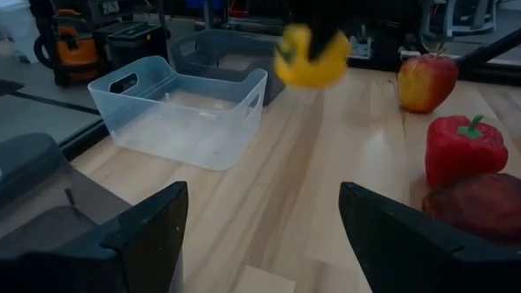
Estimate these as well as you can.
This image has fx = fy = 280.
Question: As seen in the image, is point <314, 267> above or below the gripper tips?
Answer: In the image, point <314, 267> is below the gripper tips.

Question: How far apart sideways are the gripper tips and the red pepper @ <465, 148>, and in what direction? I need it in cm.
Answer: 19.2 cm right, roughly.

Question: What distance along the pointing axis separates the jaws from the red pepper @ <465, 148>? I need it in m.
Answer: Close to 0.144 m.

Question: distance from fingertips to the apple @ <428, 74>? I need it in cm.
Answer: About 41.1 cm straight-line.

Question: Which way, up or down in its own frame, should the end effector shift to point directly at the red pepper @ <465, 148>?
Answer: Go down.

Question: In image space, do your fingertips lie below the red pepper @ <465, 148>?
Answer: Yes.

